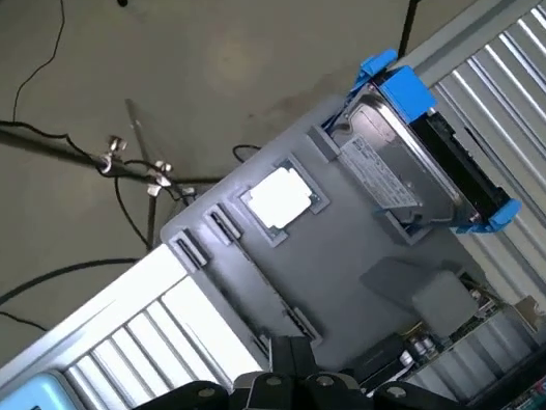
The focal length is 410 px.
How far is the blue carrier at [408, 96] from where the picture was taken (m)?
About 0.217 metres.

How far is the grey tray at [340, 264] from where the picture was taken (m)?
About 0.365 metres.

How far is the spot at [296, 296] from where the picture was taken (m)?
About 0.362 metres.

